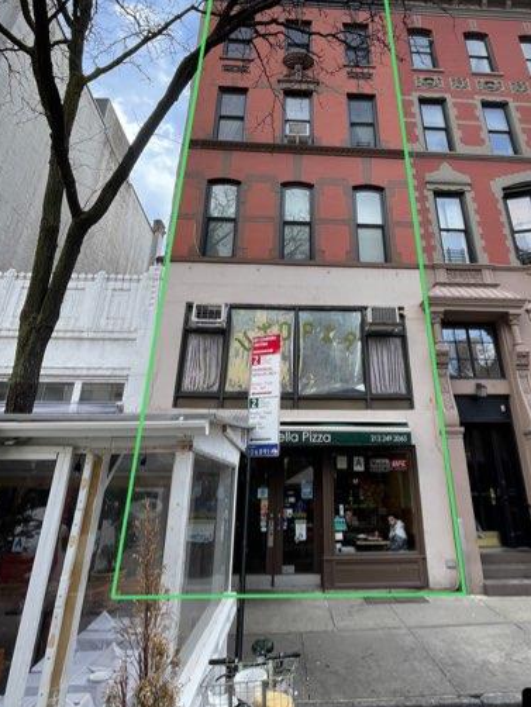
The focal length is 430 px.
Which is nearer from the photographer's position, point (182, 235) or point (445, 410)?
point (445, 410)

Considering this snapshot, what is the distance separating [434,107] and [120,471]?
13920 mm

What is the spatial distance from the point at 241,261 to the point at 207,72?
22.3 feet

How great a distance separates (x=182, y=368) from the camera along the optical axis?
34.7 feet

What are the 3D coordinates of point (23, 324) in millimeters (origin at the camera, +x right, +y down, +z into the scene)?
(-3329, -456, 6329)

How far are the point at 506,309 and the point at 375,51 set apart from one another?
9.65m

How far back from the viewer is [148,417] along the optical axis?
3944 millimetres

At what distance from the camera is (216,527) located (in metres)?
5.89

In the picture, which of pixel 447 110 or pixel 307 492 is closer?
pixel 307 492

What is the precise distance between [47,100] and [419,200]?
30.2ft

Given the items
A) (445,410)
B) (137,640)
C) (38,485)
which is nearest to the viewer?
(137,640)

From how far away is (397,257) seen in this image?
1115cm

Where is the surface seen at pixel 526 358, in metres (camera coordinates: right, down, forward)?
(6.37, 0.09, 9.91)

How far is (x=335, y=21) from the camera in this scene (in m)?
13.0

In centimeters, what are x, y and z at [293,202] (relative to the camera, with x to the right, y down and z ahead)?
(84, -438, 1183)

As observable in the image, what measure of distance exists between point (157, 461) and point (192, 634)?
1.70 meters

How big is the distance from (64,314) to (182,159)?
523 centimetres

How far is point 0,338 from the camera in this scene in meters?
10.7

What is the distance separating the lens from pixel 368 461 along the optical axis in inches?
396

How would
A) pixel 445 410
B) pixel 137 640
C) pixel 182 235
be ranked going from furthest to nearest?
pixel 182 235 > pixel 445 410 > pixel 137 640

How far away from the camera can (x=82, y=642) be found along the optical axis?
16.0 ft

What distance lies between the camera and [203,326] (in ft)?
35.1

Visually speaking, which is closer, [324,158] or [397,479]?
[397,479]
